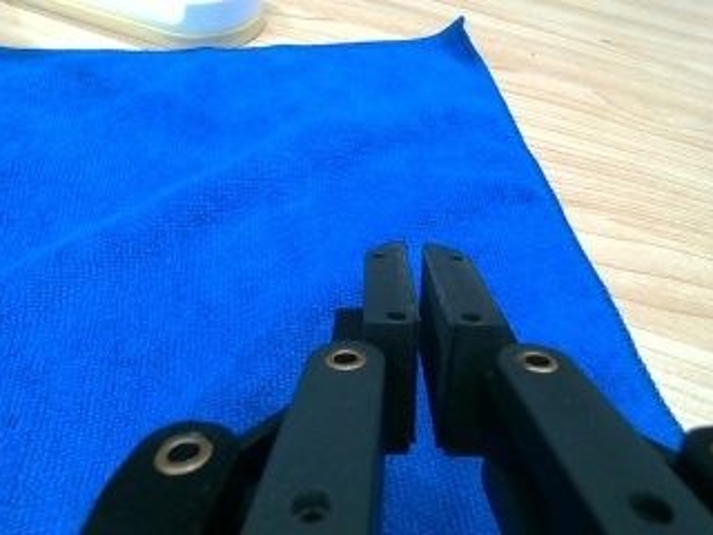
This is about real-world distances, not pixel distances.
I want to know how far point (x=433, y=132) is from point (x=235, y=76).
10.2 cm
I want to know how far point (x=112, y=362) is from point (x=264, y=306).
5.0 cm
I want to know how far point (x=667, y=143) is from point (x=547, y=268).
11.3 cm
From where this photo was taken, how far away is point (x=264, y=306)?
16.8 cm
